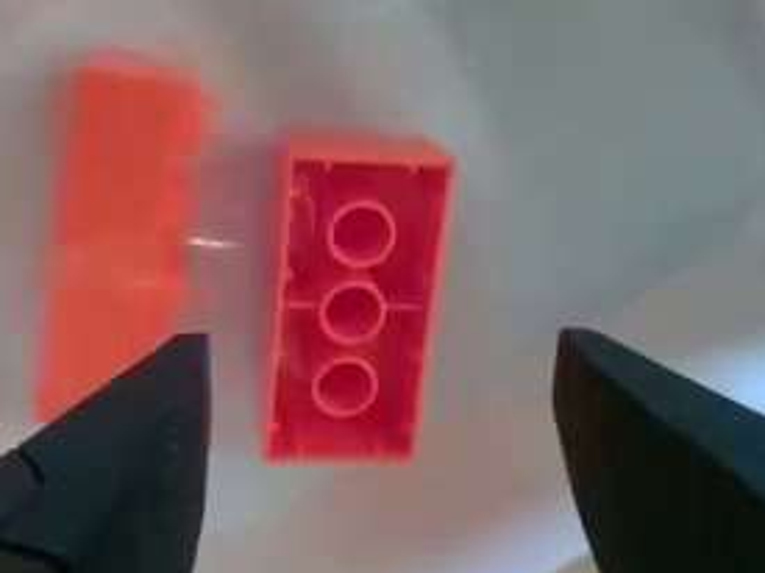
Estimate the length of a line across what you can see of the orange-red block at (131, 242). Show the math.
Actual span ≈ 2.5 cm
Opposite edges: (52, 236), (188, 247)
Apparent span = √((188 - 52)² + (247 - 236)²) = 136 px
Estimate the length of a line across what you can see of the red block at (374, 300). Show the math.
Actual span ≈ 3.2 cm
Opposite edges: (273, 295), (434, 303)
Apparent span = √((434 - 273)² + (303 - 295)²) = 161 px
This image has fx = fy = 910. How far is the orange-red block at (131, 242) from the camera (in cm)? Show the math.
Depth = focal length · actual span / apparent span = 910 · 2.5 / 136 = 16.7 cm
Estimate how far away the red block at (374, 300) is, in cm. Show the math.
Depth = focal length · actual span / apparent span = 910 · 3.2 / 161 = 18.1 cm
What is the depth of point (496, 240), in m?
0.200
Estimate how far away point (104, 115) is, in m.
0.158
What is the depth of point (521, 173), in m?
0.196
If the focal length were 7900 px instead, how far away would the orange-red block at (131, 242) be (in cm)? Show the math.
Depth = focal length · actual span / apparent span = 7900 · 2.5 / 136 = 145.2 cm
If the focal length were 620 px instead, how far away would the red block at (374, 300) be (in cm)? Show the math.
Depth = focal length · actual span / apparent span = 620 · 3.2 / 161 = 12.3 cm
